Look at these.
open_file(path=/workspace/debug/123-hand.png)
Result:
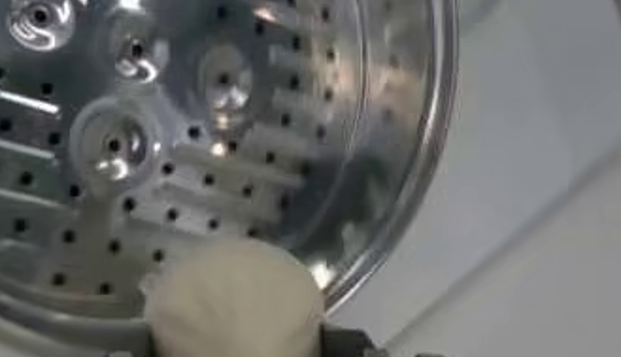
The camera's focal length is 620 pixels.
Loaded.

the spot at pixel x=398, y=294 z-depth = 59.8 cm
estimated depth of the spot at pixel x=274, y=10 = 36.7 cm
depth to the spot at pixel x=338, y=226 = 33.8 cm
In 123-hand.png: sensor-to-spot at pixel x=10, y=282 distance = 28.8 cm
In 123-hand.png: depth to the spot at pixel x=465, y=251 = 64.0 cm
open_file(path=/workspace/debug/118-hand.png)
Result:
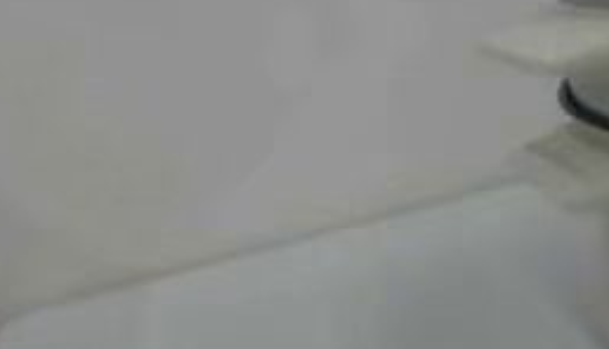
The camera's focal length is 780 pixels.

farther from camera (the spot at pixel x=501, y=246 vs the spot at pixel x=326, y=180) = the spot at pixel x=326, y=180
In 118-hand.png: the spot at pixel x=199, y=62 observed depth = 64.7 cm
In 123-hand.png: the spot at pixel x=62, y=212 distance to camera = 30.3 cm
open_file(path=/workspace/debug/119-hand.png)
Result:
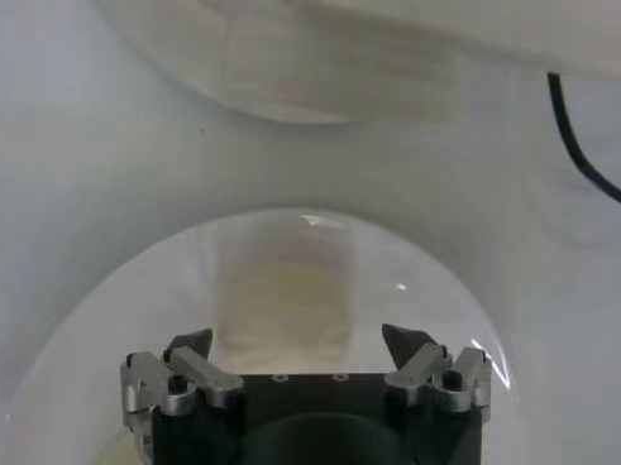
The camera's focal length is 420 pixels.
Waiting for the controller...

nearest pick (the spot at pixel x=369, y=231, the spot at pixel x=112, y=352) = the spot at pixel x=112, y=352
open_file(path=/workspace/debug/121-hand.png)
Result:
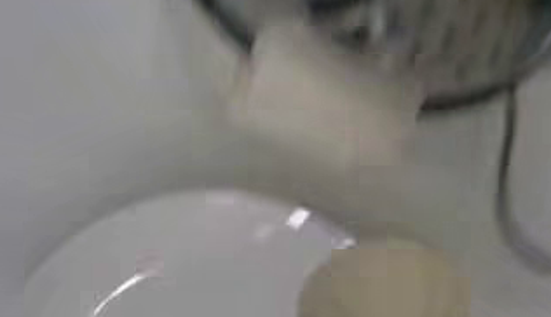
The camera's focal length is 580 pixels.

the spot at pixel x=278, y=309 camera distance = 44.5 cm
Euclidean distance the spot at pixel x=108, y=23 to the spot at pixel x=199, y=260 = 19.3 cm
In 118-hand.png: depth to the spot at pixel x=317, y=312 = 55.8 cm
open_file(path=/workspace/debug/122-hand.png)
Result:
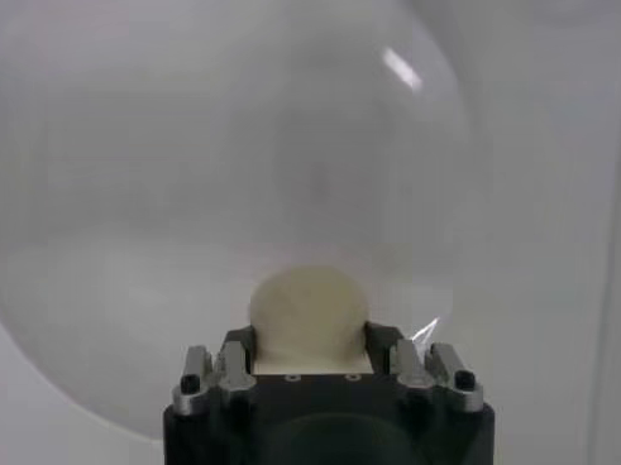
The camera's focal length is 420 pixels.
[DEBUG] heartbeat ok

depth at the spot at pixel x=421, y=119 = 29.0 cm
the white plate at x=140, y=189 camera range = 25.6 cm
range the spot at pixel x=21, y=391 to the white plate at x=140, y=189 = 14.7 cm
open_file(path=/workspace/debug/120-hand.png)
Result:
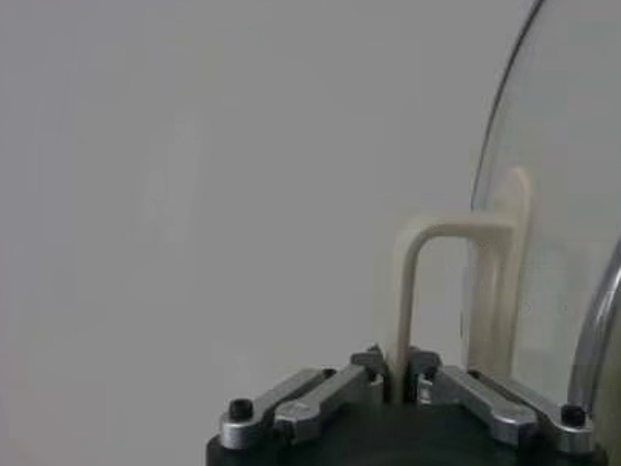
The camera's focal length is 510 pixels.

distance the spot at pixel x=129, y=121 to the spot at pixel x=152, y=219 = 9.6 cm
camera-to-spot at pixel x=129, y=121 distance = 50.5 cm
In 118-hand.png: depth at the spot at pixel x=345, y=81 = 66.3 cm
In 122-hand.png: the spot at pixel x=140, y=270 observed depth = 26.0 cm
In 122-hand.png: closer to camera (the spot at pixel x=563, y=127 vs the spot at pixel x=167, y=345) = the spot at pixel x=167, y=345
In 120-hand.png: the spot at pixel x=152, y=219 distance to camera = 51.6 cm
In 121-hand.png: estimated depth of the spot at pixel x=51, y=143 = 45.1 cm
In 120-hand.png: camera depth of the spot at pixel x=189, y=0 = 48.1 cm
